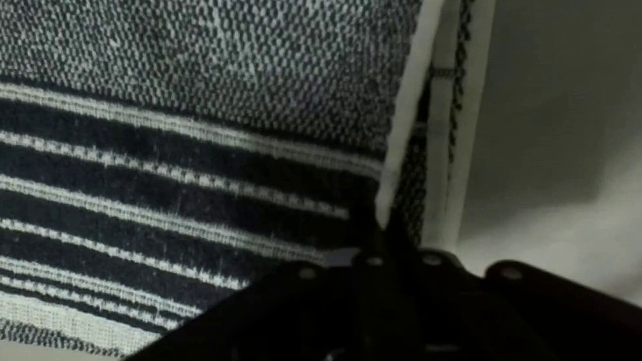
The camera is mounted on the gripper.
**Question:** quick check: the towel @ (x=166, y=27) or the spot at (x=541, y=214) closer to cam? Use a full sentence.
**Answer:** Of the two, the towel @ (x=166, y=27) and the spot at (x=541, y=214), the one nearest the camera is the towel @ (x=166, y=27).

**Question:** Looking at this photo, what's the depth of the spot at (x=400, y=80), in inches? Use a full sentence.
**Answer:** Measured from the camera, the spot at (x=400, y=80) is 6.1 inches away.

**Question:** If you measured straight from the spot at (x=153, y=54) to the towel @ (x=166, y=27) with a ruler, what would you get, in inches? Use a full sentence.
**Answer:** The actual distance between the spot at (x=153, y=54) and the towel @ (x=166, y=27) is close to 0.4 inches.

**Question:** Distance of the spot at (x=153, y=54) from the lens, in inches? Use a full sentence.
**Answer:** The camera is separated from the spot at (x=153, y=54) by 6.6 inches.

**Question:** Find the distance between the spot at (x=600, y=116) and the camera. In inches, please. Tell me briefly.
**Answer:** The spot at (x=600, y=116) is at a depth of 7.7 inches.

